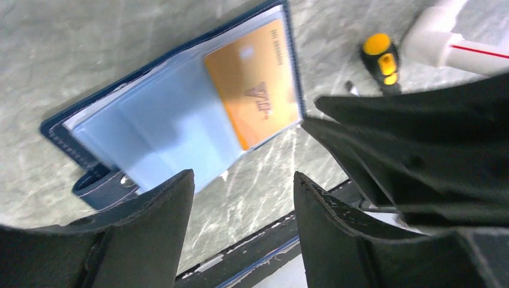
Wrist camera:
Straight-line distance, gripper fingertips to the card holder at (x=133, y=120), in inches? No need to be exact.

3

Distance, please: fingertips to the tan credit card. I need it in inches. No need to be exact.

3

